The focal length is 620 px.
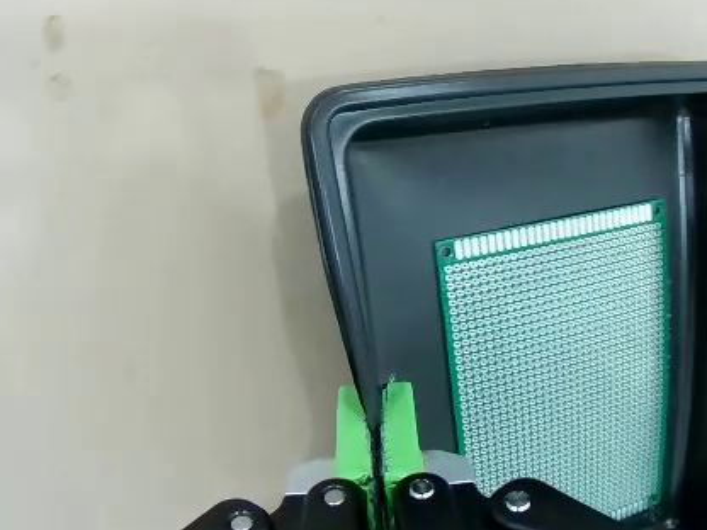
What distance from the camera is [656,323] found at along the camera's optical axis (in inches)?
7.22

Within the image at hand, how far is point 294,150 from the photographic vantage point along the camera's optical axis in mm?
157

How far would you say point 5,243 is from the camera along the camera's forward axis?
0.476 feet

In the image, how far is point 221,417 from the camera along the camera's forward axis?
167 millimetres

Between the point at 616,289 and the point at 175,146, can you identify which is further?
the point at 616,289

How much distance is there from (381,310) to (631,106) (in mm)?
91

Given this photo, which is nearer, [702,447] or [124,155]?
[124,155]

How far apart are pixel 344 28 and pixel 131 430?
124mm

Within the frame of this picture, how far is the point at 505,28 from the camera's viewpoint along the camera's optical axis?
162mm

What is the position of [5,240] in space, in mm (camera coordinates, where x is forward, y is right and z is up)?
(145, -92, 6)

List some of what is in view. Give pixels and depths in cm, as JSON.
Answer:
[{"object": "green BCB", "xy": [565, 352], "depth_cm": 17.9}]

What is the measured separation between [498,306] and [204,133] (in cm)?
9.3

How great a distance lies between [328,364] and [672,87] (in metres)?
0.122

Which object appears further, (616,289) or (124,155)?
(616,289)

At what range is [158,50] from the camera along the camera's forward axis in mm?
145

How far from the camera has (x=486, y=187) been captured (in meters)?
0.164

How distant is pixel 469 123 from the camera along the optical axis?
151 mm

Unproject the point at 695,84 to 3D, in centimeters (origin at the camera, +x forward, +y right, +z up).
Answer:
(14.7, 9.5, 5.0)
